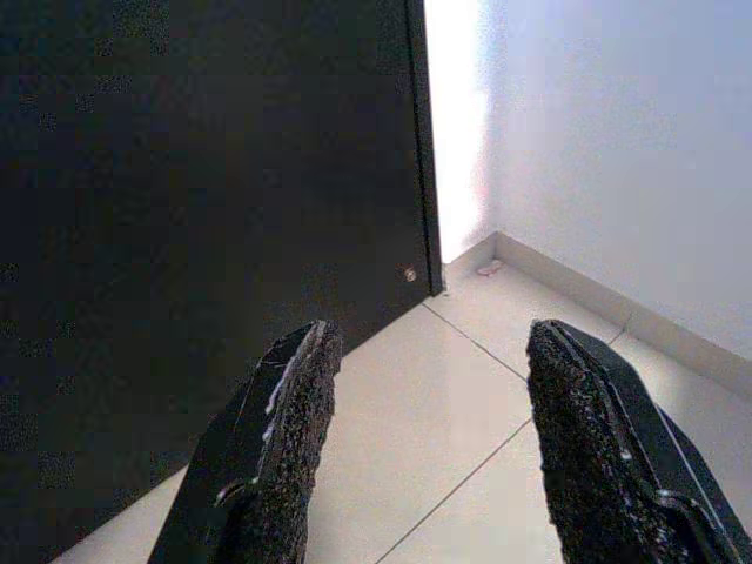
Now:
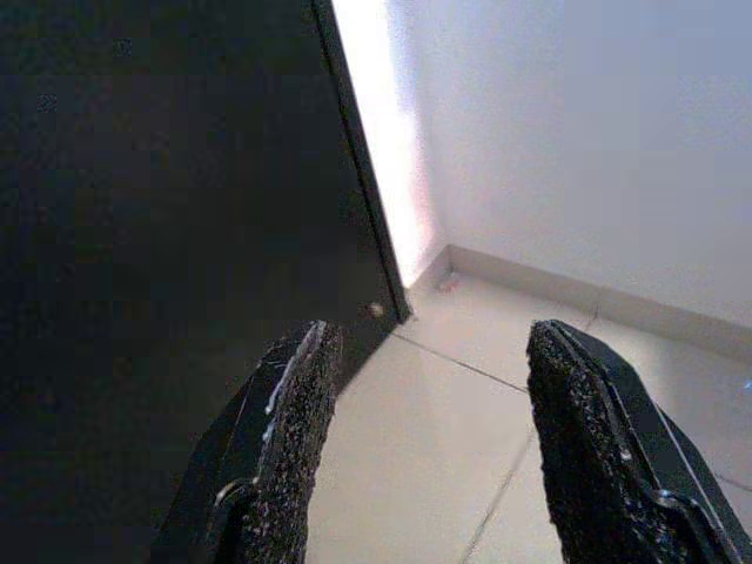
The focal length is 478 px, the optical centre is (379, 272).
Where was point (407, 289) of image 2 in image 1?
[445, 265]
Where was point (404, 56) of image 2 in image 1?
[486, 38]
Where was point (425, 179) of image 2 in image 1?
[485, 162]
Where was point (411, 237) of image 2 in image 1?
[461, 217]
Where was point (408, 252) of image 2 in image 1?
[454, 230]
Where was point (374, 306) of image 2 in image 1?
[410, 271]
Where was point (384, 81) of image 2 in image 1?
[461, 59]
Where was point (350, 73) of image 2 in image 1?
[428, 45]
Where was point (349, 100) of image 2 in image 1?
[421, 71]
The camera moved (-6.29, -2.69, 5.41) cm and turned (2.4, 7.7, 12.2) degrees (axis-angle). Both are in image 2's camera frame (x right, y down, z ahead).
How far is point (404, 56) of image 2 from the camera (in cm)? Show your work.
Match in image 1: (486, 38)
Lens distortion: small
Corrected for the turn = (486, 38) rotated by (-2.4, -7.7, -12.2) degrees = (372, 55)
Parallax in x = 372 - 404 = -32 px
Pixels from centre = 372 - 379 = -7 px
Depth = (focal length * move right - pixels from centre * move ahead) / parallax = (478 * (-6.29) - (-7) * 5.41) / (-32) = (-3006.62 - (-37.87)) / (-32) = -2968.75 / (-32) = 92.8 cm
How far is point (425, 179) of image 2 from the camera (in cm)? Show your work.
Match in image 1: (485, 162)
Lens distortion: small
Corrected for the turn = (485, 162) rotated by (-2.4, -7.7, -12.2) degrees = (396, 172)
Parallax in x = 396 - 425 = -29 px
Pixels from centre = 396 - 379 = 17 px
Depth = (focal length * move right - pixels from centre * move ahead) / parallax = (478 * (-6.29) - 17 * 5.41) / (-29) = (-3006.62 - 91.97) / (-29) = -3098.59 / (-29) = 106.8 cm
